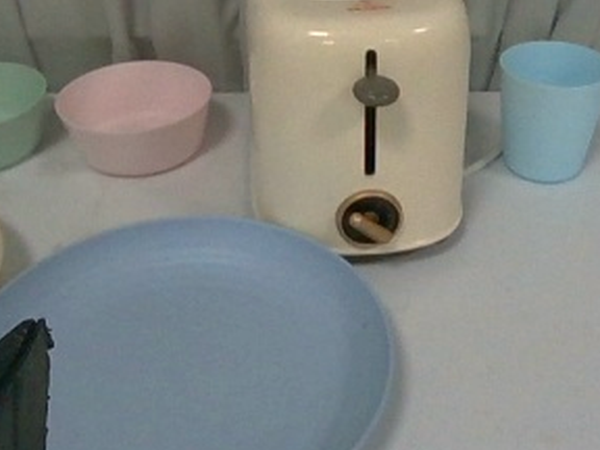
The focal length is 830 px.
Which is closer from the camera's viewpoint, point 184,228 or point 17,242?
point 184,228

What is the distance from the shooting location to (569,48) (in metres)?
0.60

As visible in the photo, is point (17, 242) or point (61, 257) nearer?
point (61, 257)

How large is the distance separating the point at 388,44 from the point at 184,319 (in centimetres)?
19.2

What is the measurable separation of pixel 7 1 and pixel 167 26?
13.1 centimetres

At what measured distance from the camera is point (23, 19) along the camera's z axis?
2.185 feet

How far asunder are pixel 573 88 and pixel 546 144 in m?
0.05

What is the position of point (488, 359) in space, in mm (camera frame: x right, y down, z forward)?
(102, 72, 460)

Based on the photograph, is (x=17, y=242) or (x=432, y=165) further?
(x=17, y=242)

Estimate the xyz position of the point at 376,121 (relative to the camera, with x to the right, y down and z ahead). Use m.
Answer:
(0.042, -0.057, 0.457)

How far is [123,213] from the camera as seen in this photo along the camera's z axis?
573 millimetres

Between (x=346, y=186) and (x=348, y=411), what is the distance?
0.426 ft

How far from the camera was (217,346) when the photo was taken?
0.46 metres

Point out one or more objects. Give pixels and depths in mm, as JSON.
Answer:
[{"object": "blue plate", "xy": [184, 380], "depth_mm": 441}]

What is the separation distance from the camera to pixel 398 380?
0.45 meters

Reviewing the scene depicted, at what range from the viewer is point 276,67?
455mm

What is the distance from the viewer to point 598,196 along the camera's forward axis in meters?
0.58

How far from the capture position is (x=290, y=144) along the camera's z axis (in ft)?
1.55
